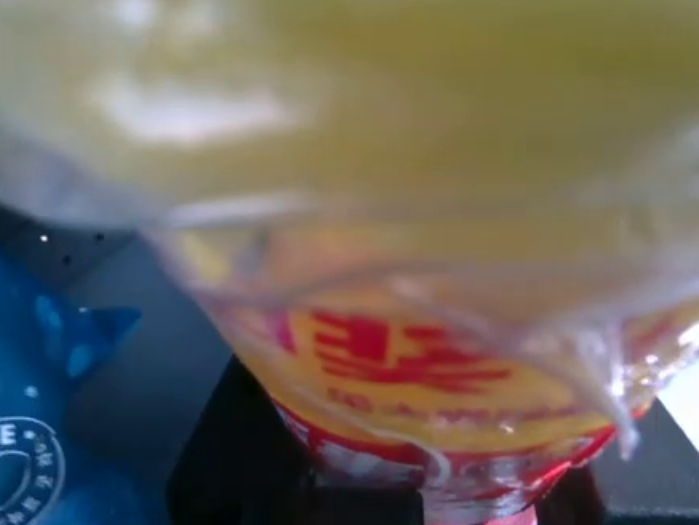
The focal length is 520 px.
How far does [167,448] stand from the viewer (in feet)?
0.939

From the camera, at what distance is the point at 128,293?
0.349 m

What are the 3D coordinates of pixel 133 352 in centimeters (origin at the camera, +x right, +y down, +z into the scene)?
(-13.1, 5.5, 32.2)

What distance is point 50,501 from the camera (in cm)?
14.3

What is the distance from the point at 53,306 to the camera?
11.14 inches

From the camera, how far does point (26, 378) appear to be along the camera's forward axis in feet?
0.502

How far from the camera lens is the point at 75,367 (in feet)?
0.946

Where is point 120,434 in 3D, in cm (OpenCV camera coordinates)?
(-12.6, 9.5, 29.3)

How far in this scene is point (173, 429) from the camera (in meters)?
0.293

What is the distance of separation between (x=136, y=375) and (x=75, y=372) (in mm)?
35

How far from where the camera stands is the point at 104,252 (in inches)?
14.50

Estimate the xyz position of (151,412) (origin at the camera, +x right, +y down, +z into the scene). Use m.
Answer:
(-0.112, 0.085, 0.299)

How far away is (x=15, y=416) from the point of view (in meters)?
0.143
